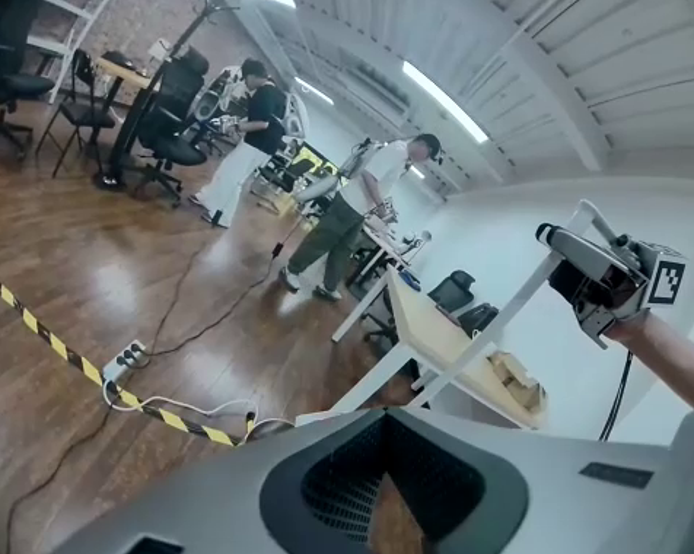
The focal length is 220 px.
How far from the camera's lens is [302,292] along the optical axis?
2.062 metres

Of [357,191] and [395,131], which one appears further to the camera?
[395,131]

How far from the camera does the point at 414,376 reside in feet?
6.518

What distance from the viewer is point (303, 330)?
1.620m

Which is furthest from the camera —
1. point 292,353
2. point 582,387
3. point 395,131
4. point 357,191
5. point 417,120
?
point 395,131

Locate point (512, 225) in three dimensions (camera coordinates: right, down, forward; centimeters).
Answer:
(190.9, -65.2, 210.7)

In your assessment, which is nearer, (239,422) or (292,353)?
(239,422)

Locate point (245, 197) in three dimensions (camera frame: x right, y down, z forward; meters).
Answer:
(-1.539, -1.191, 3.192)

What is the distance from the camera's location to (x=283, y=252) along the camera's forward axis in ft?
8.230

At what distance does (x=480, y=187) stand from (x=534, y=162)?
157.8cm

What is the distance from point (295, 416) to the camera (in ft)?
3.192

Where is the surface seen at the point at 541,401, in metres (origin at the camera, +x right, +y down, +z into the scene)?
(0.977, 0.643, 0.750)

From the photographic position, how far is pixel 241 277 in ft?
5.404

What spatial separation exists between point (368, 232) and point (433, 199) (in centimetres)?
305.3

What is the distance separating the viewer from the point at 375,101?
355.8 cm

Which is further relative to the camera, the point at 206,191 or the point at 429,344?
the point at 206,191

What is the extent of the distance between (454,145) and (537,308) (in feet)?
12.439

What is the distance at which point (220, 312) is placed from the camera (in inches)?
48.69

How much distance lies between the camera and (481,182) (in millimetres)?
3845

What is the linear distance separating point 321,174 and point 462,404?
5.139m

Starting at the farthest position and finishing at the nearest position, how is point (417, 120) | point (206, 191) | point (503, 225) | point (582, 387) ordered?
point (417, 120), point (503, 225), point (206, 191), point (582, 387)

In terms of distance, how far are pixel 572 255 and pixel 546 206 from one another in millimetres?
2539

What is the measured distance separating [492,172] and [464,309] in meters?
2.486
